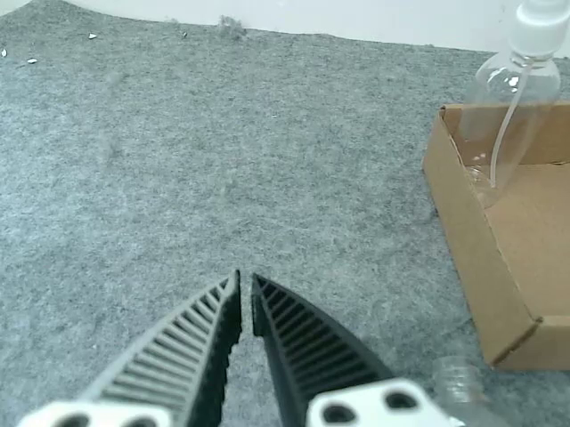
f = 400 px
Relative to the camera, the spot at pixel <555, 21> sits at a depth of 18.3 cm.
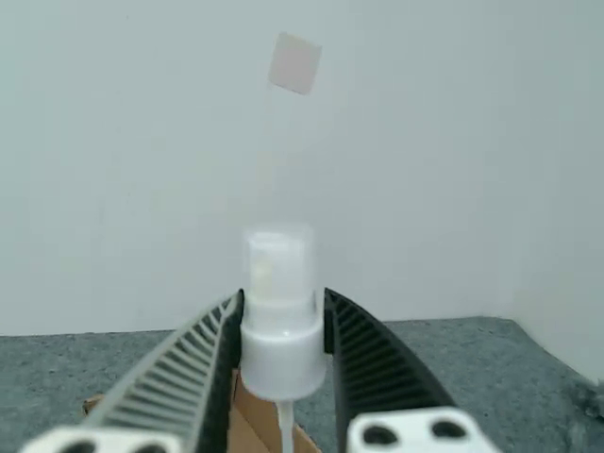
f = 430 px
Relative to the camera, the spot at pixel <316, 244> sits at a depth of 62.1 cm.
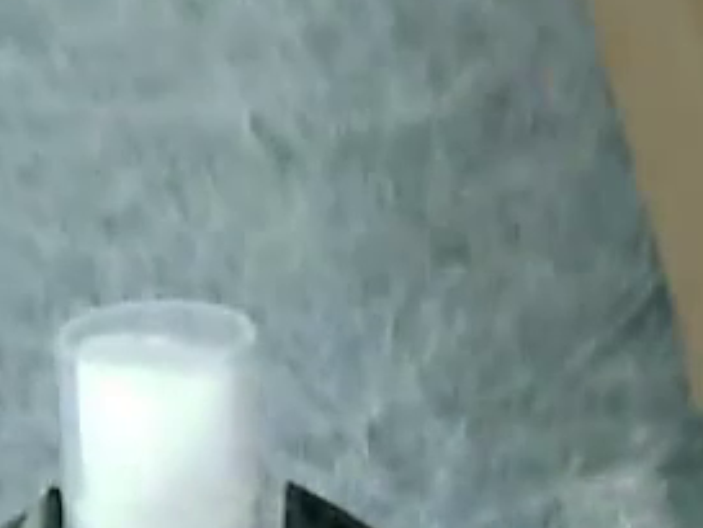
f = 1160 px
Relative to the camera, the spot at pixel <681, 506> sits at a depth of 23.7 cm.
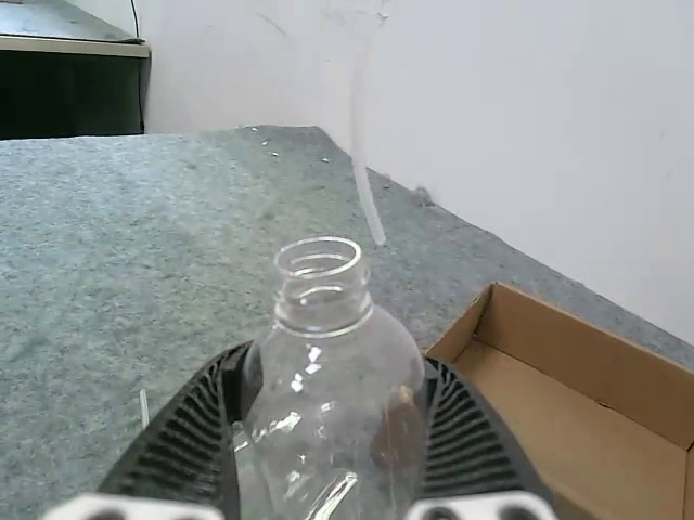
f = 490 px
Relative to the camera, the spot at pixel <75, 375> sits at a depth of 28.6 cm.
